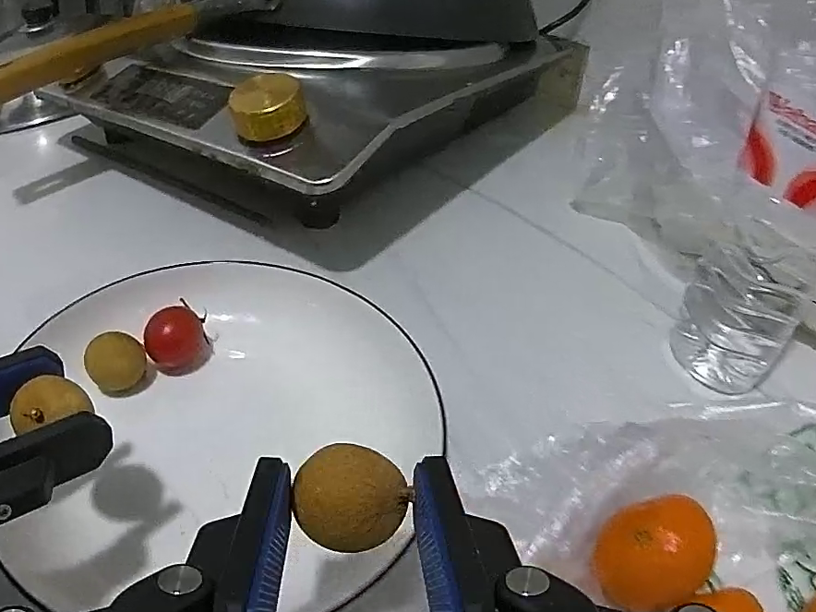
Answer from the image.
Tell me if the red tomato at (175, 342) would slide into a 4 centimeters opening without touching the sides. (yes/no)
yes
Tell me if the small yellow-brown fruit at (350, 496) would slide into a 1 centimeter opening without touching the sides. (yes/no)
no
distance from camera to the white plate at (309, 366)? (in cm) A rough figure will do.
24 centimeters
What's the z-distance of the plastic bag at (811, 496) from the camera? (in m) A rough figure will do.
0.18 meters
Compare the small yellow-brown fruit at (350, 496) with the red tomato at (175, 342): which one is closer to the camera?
the small yellow-brown fruit
